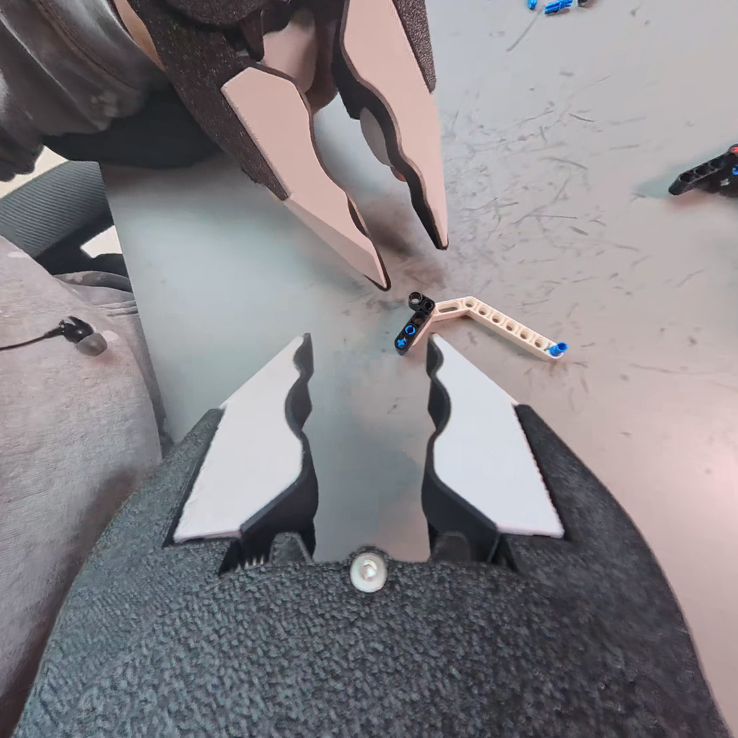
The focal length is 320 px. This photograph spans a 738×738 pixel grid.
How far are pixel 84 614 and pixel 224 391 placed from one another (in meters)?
0.144

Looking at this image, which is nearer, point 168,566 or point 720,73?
point 168,566

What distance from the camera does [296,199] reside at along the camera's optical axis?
136 millimetres

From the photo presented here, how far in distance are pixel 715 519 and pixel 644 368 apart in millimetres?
70

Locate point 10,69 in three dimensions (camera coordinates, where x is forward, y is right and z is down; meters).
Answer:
(0.186, -0.209, -0.175)

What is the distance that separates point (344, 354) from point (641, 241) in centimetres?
17.2

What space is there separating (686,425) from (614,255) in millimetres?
92

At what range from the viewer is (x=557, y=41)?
0.671ft

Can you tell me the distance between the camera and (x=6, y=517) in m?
0.124

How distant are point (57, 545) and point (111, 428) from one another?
0.162 ft

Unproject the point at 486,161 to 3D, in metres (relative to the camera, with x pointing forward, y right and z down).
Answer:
(0.194, 0.072, -0.128)

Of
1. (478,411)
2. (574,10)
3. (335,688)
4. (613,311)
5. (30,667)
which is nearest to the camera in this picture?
(335,688)

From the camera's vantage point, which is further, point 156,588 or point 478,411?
point 478,411

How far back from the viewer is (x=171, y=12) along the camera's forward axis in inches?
4.09

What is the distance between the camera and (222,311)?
0.199 metres

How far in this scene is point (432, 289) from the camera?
18.1 centimetres

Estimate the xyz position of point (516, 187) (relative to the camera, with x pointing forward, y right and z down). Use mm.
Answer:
(187, 88, -108)

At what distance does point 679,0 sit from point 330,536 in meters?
0.385

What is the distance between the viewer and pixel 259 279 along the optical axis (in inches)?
7.87

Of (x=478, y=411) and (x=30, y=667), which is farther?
(x=30, y=667)

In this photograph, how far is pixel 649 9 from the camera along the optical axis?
19.9 centimetres

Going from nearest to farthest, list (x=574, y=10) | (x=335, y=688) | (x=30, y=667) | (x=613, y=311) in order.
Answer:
1. (x=335, y=688)
2. (x=30, y=667)
3. (x=613, y=311)
4. (x=574, y=10)

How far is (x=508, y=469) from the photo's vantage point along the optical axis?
7.4cm
